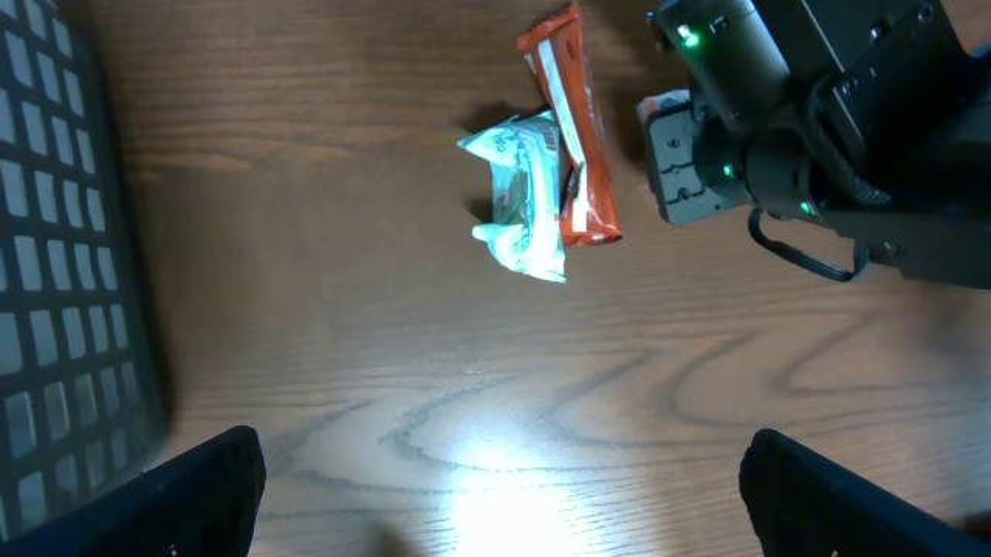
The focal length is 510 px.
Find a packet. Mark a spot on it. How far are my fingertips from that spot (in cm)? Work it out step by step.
Where the fingertips would meet: at (494, 457), depth ≈ 9.5 cm
Packet: at (517, 146), depth ≈ 33.7 cm
Forward = object depth - fingertip depth = 33.7 - 9.5 = 24.2 cm
Right of the fingertips ≈ 1.3 cm
Down from the fingertips ≈ -12.3 cm
Distance = sqrt(forward^2 + right^2 + down^2) = sqrt(24.2^2 + 1.3^2 + (-12.3)^2) = 27.2 cm
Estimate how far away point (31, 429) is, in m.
0.220
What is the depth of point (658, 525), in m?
0.393
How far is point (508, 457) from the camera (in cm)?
38.2
